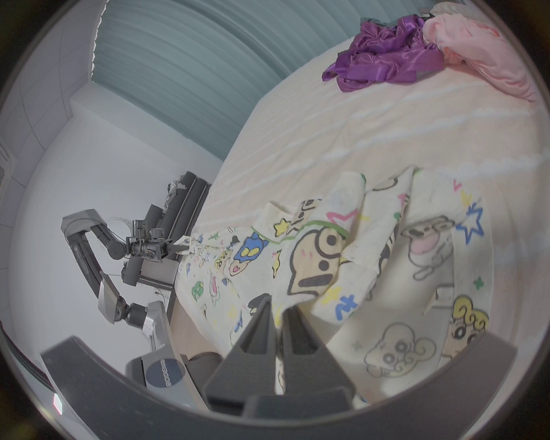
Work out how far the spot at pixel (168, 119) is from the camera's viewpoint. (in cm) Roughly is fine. 152 cm
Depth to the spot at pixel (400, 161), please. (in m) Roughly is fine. 0.12 m
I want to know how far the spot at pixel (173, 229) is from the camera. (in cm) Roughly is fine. 161 cm
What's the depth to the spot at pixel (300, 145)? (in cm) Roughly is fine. 26 cm
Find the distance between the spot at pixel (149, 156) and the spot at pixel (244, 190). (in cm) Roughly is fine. 219 cm
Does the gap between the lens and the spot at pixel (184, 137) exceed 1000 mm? yes
